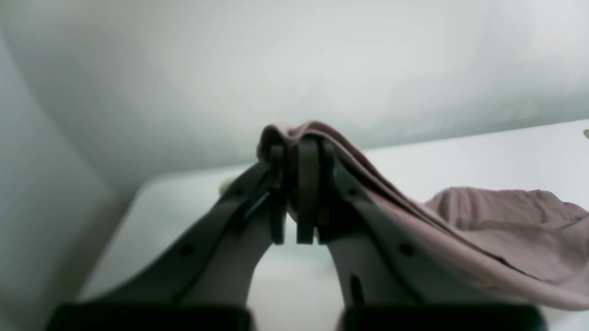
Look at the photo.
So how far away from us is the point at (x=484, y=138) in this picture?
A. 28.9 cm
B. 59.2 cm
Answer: B
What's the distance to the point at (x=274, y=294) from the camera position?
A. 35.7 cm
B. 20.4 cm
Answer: A
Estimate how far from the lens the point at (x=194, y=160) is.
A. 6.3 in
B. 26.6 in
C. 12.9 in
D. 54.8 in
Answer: B
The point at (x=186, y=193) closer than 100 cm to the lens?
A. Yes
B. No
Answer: A
